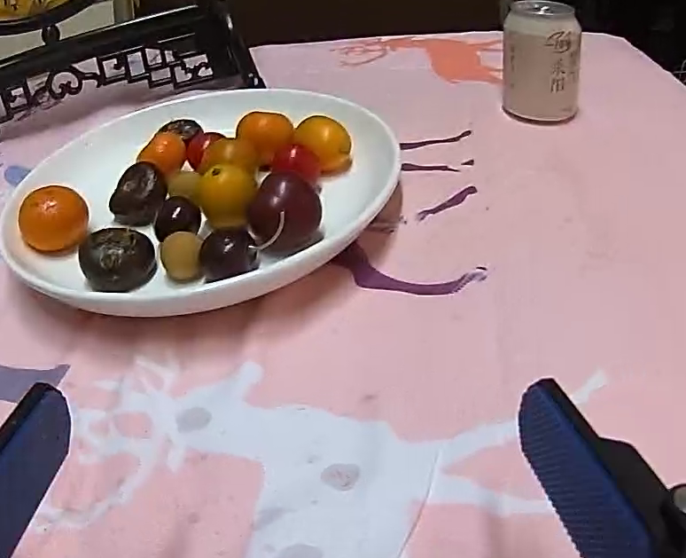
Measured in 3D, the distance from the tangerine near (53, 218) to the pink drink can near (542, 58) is 35.9 cm.
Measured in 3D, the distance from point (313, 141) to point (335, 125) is 1.8 cm.
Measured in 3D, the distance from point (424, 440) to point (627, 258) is 15.4 cm.
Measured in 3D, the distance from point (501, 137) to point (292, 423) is 27.5 cm.
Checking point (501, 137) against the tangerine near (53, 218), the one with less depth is the tangerine near (53, 218).
